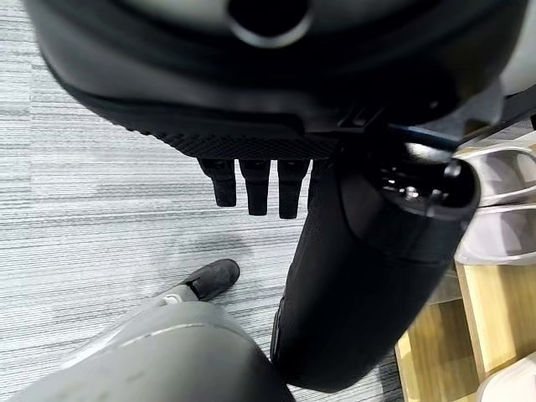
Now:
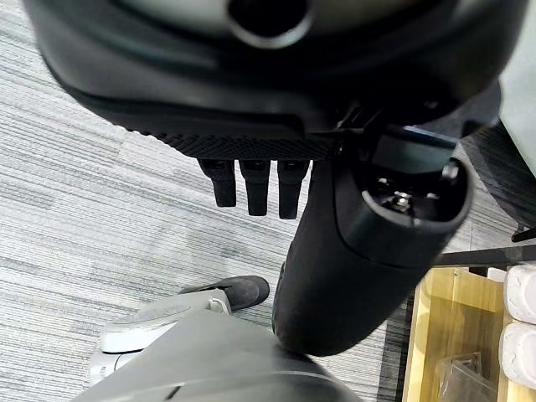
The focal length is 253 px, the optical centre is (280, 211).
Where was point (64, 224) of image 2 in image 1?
[9, 280]
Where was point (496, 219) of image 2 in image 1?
hidden
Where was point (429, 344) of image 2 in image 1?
hidden
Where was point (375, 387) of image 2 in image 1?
hidden
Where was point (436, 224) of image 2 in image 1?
on the gripper
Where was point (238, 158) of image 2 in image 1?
on the gripper
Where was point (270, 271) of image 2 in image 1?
[236, 250]
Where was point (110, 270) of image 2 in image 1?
[75, 306]
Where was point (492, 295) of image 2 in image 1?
hidden
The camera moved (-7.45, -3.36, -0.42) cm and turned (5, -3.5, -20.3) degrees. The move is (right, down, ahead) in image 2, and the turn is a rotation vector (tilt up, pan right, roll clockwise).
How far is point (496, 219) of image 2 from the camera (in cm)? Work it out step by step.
Same point in image 1: hidden, so can't triangulate
Depth by eye ≈ 76.0 cm
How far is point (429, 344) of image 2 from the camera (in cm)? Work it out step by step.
Same point in image 1: hidden, so can't triangulate
Depth by eye ≈ 52.9 cm
